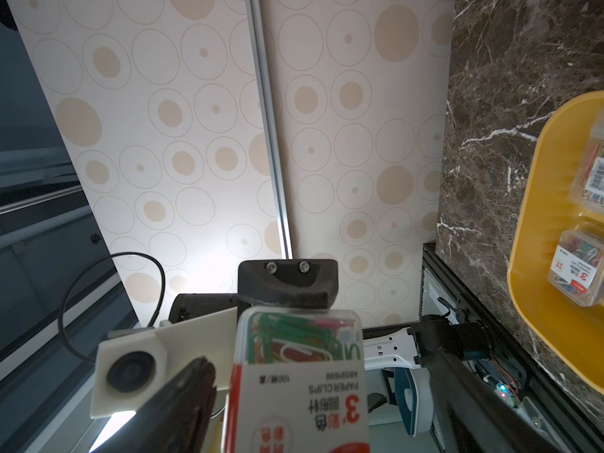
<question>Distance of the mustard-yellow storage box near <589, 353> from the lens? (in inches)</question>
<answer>approximately 9.4 in</answer>
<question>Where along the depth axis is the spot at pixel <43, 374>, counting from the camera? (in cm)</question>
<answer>approximately 215.7 cm</answer>
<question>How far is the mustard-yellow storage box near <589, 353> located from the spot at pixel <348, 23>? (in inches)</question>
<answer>approximately 26.3 in</answer>
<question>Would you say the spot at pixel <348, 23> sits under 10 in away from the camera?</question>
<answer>no</answer>
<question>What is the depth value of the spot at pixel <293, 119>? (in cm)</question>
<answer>approximately 63.8 cm</answer>
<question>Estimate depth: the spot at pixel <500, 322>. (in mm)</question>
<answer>approximately 435 mm</answer>
